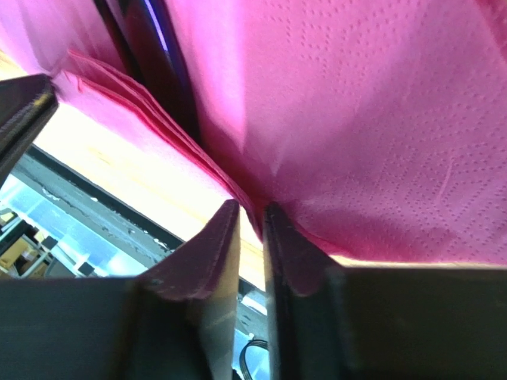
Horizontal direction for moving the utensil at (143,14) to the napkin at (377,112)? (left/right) right
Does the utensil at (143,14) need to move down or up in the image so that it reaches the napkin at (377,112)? down
